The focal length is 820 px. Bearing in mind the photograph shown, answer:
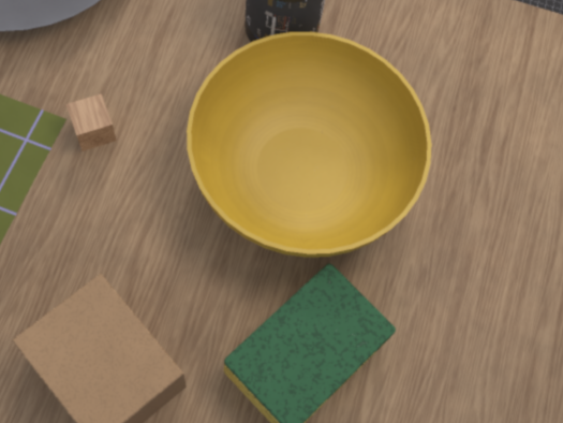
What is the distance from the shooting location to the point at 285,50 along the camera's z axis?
0.63 meters

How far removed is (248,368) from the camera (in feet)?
1.79

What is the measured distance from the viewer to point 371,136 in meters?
0.65

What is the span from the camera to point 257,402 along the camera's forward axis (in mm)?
551

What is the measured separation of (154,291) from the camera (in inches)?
23.61

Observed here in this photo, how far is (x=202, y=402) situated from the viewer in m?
0.57

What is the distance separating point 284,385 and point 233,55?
243mm

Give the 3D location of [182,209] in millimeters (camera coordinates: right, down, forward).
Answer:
(-75, -1, 625)

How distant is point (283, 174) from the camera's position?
63.8 centimetres

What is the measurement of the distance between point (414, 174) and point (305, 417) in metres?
0.19

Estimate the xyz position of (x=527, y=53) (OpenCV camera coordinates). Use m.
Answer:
(0.208, -0.134, 0.700)

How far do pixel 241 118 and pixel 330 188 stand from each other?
0.09 meters

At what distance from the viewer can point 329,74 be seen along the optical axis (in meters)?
0.65

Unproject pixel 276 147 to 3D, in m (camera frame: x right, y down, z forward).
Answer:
(-0.004, -0.050, 0.645)

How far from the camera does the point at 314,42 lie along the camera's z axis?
62.8 centimetres
